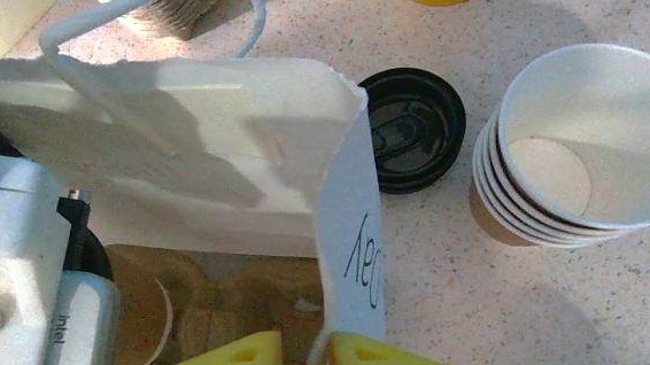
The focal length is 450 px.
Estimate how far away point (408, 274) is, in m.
0.33
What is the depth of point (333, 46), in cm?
39.3
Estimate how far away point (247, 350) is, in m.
0.08
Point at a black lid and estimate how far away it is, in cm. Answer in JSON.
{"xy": [415, 108], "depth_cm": 33.6}
